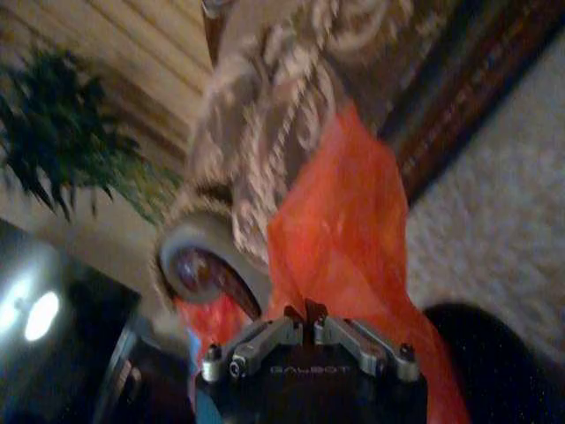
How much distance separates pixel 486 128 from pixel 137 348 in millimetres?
2323

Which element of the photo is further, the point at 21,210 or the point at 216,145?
the point at 21,210

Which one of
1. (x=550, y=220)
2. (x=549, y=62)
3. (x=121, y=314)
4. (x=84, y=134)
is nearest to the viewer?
(x=550, y=220)

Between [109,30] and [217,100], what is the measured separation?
5.545 ft

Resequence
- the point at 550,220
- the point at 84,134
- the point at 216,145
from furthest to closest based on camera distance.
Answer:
the point at 84,134, the point at 216,145, the point at 550,220

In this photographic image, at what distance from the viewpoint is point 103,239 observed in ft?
7.22

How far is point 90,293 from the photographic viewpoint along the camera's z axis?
6.897 feet

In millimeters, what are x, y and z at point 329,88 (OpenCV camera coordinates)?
(86, -189, 557)

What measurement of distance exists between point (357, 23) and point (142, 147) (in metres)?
2.34

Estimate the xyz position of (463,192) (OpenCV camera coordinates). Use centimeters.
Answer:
(42.7, -4.7, 68.2)

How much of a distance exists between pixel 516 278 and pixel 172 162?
2.51 metres

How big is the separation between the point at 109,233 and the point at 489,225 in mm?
2433

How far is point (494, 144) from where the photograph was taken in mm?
647

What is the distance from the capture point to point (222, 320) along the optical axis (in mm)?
1130

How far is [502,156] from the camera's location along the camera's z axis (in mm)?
620

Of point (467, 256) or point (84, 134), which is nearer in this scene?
point (467, 256)

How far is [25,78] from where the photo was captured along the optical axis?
175.0cm

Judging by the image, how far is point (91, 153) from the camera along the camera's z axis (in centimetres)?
181.2

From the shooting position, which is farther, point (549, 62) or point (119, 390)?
point (119, 390)

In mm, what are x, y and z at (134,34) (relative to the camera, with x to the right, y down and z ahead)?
(-1066, -973, 2012)

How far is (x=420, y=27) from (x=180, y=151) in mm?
2343

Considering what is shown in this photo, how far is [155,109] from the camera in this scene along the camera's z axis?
2.30m

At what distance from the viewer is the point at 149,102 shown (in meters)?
2.27
